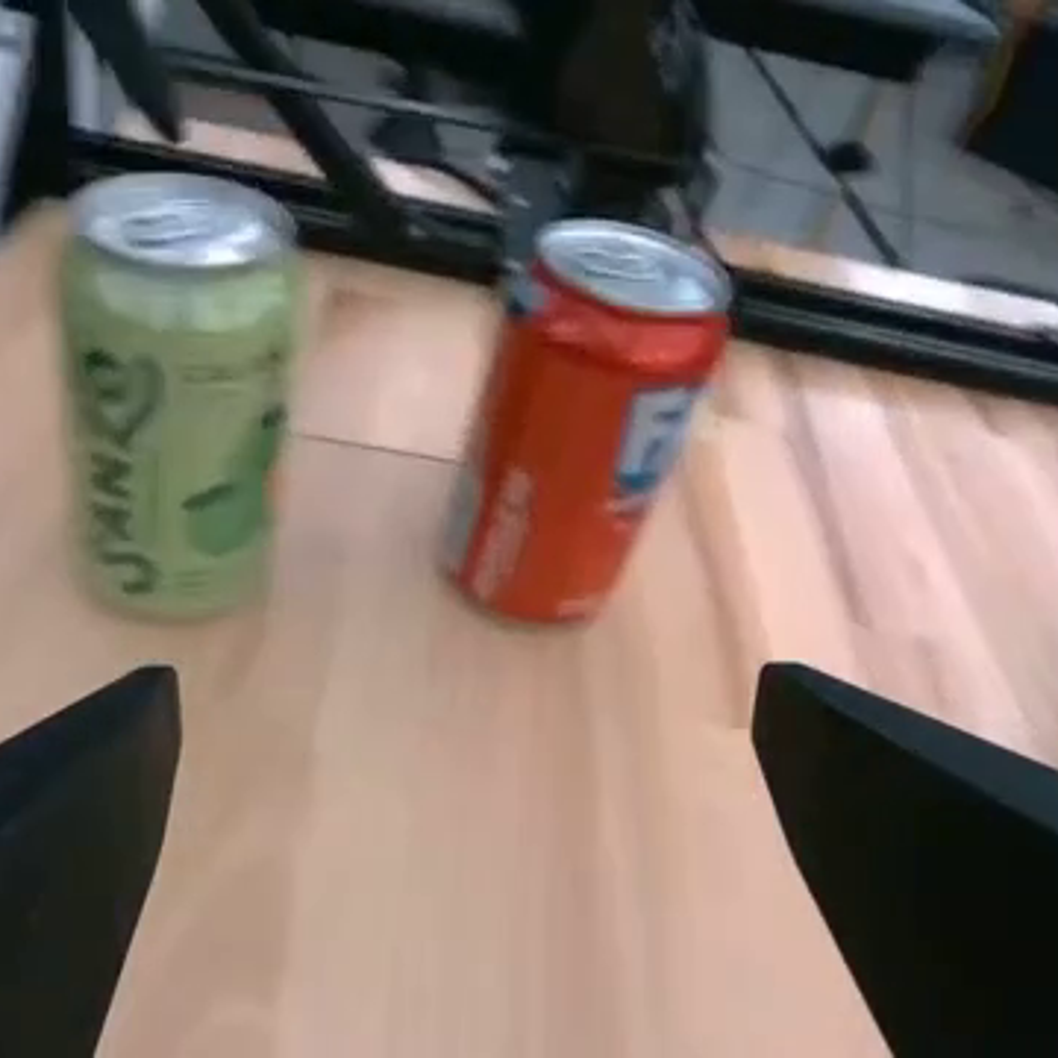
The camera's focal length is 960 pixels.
Prompt: Does the green can at x=177, y=263 appear somewhere other than right of the photo's centre?
Response: yes

Prompt: To tow the green can at x=177, y=263 toward the nearer side edge of the picture, do you pull it left?
Response: yes

